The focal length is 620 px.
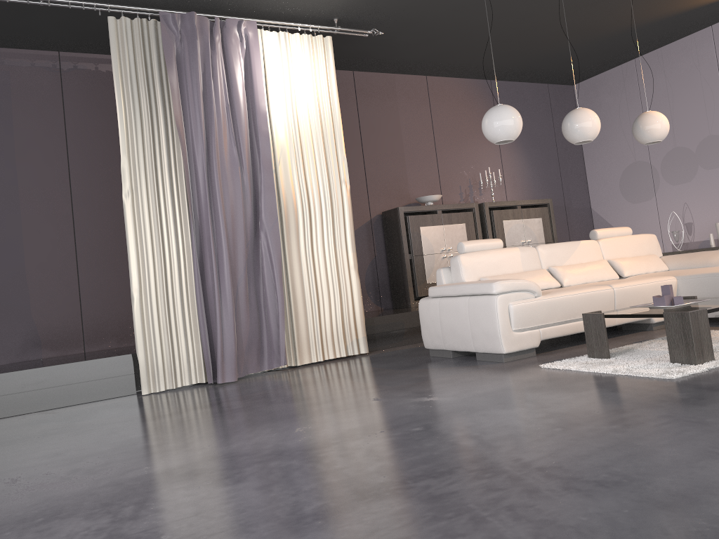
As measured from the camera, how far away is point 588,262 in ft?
17.6

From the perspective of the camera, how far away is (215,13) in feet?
17.1

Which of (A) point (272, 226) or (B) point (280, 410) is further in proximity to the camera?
(A) point (272, 226)

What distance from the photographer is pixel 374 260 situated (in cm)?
686

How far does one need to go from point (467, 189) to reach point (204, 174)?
379 centimetres

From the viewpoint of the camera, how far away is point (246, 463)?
2.35 metres

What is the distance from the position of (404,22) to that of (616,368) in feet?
12.5

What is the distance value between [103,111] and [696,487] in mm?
5518

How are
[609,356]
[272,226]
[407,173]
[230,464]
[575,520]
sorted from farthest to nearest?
1. [407,173]
2. [272,226]
3. [609,356]
4. [230,464]
5. [575,520]

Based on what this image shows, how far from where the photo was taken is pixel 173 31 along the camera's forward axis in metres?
4.79

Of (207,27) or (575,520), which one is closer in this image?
(575,520)

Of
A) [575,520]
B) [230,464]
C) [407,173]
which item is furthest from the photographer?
[407,173]

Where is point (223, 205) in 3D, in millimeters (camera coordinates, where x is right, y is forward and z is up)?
(-1042, 4768, 252)

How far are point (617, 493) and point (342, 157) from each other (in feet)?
13.7

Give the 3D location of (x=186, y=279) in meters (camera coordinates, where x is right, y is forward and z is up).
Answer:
(-1.32, 4.75, -0.31)

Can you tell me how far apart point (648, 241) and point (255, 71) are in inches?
152

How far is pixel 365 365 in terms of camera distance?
15.5 feet

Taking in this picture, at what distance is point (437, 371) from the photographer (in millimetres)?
4008

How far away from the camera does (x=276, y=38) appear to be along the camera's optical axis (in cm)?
534

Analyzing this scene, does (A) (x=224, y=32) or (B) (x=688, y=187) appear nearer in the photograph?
(A) (x=224, y=32)

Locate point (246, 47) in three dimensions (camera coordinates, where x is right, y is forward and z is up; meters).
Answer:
(-0.92, 5.05, 1.56)

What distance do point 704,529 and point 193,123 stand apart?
4.23 m

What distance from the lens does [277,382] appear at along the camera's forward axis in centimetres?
438
